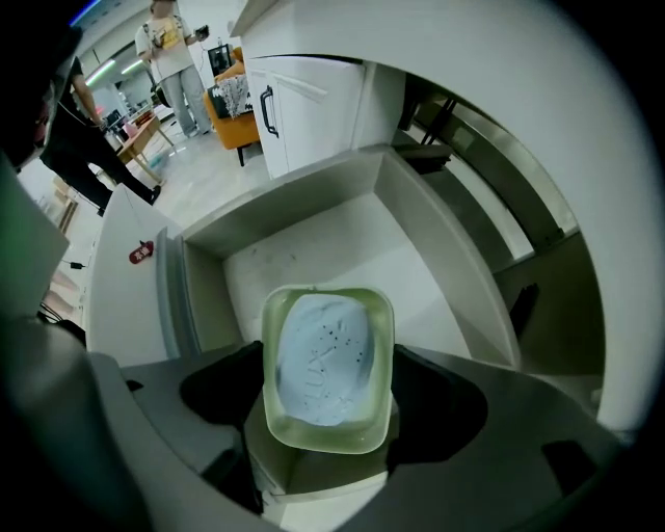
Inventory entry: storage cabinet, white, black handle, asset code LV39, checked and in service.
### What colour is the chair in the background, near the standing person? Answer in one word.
Orange

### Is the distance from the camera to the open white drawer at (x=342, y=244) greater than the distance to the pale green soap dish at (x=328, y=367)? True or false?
true

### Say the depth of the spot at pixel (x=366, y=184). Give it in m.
around 0.16 m

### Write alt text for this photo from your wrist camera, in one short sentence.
A gripper holds a green dish with a speckled bar in it over an open drawer, with people in the background.

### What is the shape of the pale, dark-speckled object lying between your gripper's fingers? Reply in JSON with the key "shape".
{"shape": "oval"}

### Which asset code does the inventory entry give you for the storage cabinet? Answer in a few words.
Asset code LV39

